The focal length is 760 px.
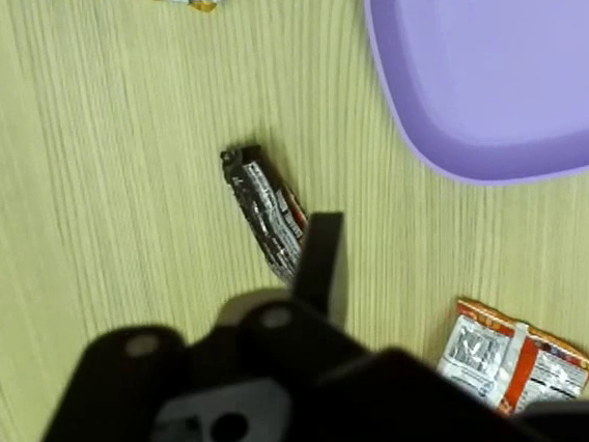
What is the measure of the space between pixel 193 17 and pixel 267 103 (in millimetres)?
71

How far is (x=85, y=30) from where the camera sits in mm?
493

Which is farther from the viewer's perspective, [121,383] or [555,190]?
[555,190]

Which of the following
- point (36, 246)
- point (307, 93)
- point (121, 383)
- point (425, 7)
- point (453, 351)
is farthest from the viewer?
point (36, 246)

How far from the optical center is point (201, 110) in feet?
1.67

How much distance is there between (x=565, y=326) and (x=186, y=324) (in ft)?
0.94

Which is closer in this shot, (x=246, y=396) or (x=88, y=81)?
(x=246, y=396)

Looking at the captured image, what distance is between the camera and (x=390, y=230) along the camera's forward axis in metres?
0.53

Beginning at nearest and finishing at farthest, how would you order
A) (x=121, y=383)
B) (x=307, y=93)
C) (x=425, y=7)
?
(x=121, y=383)
(x=425, y=7)
(x=307, y=93)

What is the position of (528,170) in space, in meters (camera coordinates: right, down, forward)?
(0.148, -0.031, 0.464)

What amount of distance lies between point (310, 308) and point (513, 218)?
41.9cm

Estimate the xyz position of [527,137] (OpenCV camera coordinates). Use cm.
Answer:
(15.1, -5.4, 47.6)

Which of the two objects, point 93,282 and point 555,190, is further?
point 93,282

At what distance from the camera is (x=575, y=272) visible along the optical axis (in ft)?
1.72

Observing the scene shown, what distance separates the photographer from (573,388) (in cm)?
55.8

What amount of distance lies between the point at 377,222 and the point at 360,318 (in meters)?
0.08

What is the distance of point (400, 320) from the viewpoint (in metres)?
0.57

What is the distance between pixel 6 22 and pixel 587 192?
1.285 ft

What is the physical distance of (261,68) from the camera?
0.49m

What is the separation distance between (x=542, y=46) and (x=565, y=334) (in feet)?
0.74

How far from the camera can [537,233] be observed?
51.4cm

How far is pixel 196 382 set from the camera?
0.11 m

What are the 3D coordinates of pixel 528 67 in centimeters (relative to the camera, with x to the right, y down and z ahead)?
(14.6, -9.5, 45.3)
